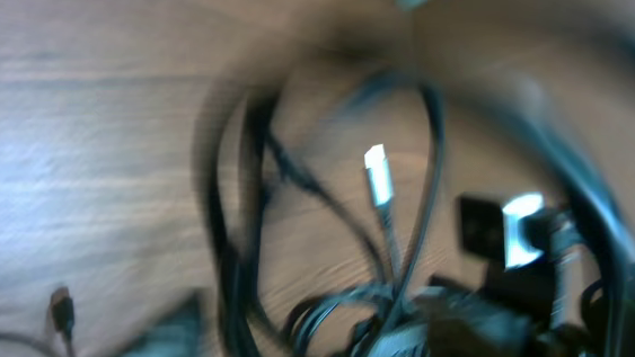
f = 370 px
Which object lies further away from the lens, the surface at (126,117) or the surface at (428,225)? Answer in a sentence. The surface at (428,225) is the more distant one.
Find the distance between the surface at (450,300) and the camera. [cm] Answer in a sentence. The camera is 21.1 cm from the surface at (450,300).
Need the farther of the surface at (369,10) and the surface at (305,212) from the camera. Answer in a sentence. It's the surface at (369,10).
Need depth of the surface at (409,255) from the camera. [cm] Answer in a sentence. The camera is 72.4 cm from the surface at (409,255).
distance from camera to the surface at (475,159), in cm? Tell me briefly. 83.3 cm, roughly.
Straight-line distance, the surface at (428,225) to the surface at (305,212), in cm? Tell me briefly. approx 36.9 cm
